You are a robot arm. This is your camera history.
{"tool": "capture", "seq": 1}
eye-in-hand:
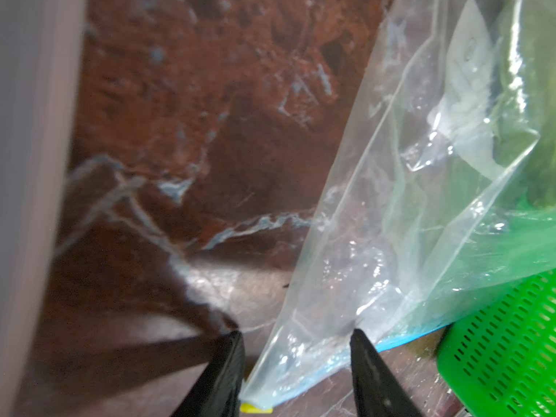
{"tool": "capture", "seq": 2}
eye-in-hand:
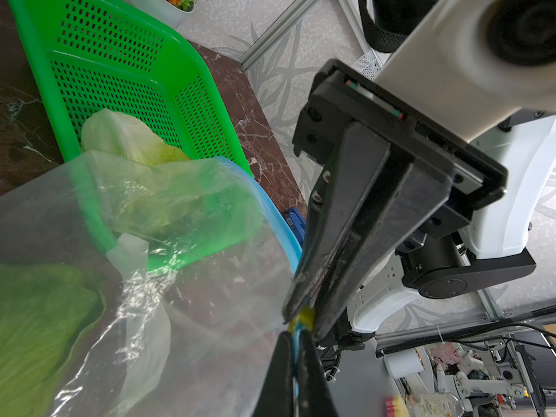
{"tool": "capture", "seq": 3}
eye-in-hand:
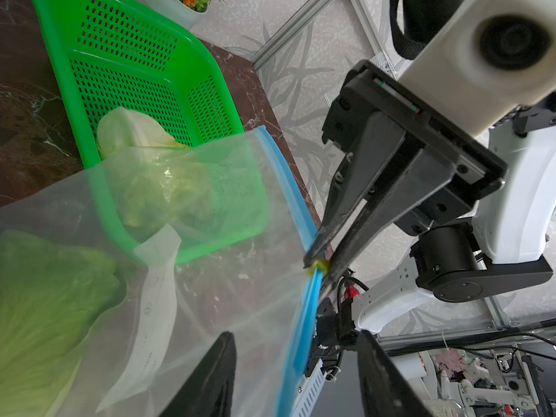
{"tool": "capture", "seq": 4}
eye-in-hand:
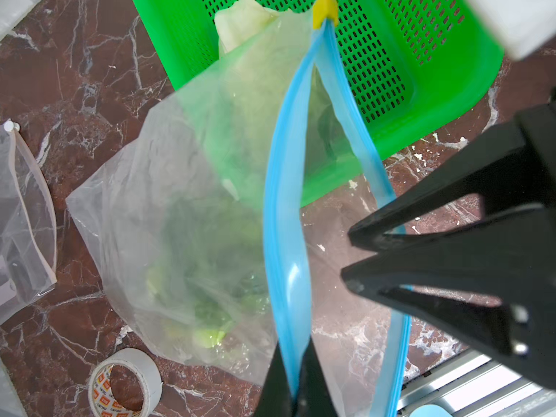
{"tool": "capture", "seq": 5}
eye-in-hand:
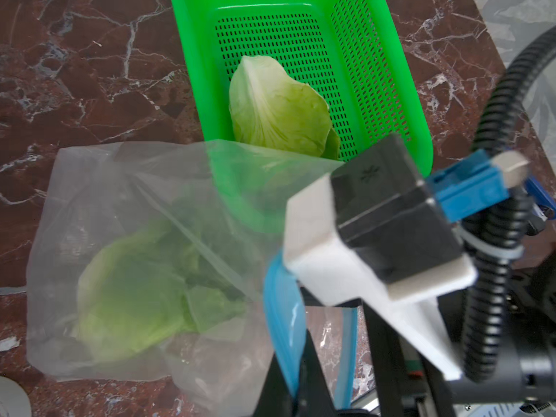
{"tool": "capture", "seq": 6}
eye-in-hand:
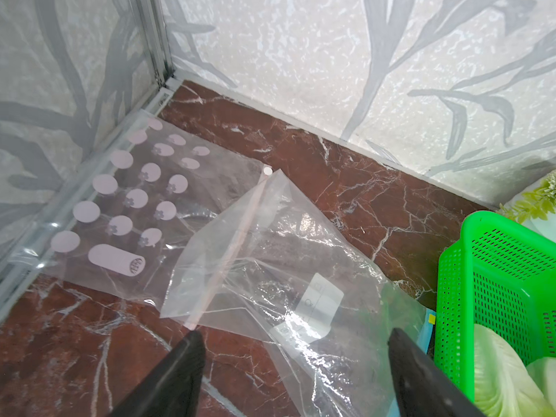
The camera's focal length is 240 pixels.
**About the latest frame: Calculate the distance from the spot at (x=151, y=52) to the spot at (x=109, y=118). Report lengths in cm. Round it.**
14

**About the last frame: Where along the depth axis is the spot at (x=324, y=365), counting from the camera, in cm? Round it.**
32

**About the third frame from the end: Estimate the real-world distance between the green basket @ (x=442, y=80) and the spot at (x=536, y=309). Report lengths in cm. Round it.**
24

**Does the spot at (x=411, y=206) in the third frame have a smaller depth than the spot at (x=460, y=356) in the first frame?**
yes

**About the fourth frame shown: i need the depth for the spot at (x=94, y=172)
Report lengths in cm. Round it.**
38

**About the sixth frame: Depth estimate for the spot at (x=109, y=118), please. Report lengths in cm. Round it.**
44

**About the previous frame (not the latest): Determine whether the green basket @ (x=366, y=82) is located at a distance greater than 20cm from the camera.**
yes

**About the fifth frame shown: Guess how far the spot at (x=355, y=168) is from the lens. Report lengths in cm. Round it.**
7

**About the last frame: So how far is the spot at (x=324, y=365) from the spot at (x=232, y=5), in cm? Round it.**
51

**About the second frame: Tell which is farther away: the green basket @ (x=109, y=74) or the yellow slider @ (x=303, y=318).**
green basket

